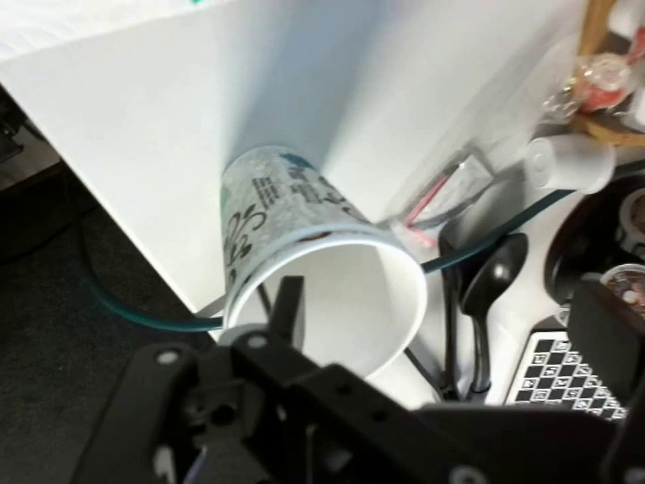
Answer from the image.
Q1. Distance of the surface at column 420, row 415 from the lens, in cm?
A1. It's 9.2 cm away.

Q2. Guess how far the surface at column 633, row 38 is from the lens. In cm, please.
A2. Roughly 31.4 cm from the viewpoint.

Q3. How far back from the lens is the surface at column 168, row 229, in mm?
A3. 299 mm from the camera.

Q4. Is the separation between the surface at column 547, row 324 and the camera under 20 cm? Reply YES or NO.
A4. NO

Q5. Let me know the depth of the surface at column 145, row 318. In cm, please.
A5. Its depth is about 35.1 cm.

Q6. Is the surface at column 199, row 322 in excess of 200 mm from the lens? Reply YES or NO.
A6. YES

